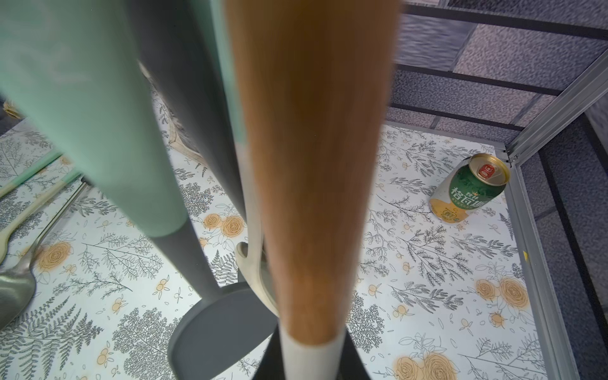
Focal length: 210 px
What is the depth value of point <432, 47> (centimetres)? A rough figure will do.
42 cm
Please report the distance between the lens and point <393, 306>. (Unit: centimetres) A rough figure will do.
32 cm
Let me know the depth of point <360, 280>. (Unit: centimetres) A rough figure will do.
34 cm
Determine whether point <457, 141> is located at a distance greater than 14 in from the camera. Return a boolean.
True
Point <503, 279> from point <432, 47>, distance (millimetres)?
414 mm
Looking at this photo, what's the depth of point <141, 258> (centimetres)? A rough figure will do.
36 cm
